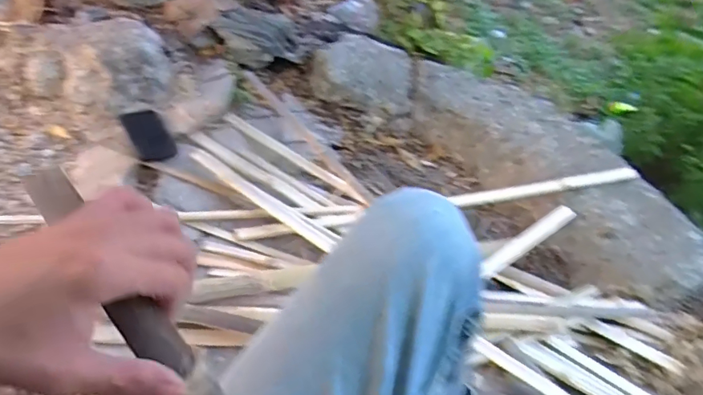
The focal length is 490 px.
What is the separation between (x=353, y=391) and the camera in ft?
1.102

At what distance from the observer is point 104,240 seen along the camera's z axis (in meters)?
0.251

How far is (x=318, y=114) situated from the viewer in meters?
1.212

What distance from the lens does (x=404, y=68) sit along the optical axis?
1326mm

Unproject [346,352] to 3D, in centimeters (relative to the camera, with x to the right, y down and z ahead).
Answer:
(-0.4, 10.9, 34.3)

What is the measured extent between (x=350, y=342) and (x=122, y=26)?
1.063m

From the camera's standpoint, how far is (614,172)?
110.4 cm

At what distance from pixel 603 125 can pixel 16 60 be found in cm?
160.3

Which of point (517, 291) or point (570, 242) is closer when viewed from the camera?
point (517, 291)

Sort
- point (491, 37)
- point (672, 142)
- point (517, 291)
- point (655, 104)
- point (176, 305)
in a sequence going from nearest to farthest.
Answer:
point (176, 305) → point (517, 291) → point (655, 104) → point (672, 142) → point (491, 37)

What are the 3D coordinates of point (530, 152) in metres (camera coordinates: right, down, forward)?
(0.422, -0.107, 1.145)

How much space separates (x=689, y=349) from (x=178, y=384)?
96.1 cm

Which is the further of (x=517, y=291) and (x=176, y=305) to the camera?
(x=517, y=291)

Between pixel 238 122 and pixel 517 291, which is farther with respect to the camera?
pixel 238 122

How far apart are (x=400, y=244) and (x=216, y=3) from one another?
3.578 feet

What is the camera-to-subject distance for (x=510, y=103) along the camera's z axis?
1.262 metres

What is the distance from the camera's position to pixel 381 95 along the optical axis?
1.250 metres

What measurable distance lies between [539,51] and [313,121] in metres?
1.916

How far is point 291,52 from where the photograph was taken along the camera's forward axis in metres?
1.245

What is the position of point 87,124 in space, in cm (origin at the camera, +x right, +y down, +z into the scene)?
(-57.7, -16.1, 106.6)

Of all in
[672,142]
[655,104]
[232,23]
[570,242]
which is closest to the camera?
[570,242]

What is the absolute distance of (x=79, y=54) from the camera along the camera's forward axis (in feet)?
3.480

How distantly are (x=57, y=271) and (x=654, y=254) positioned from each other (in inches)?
41.78
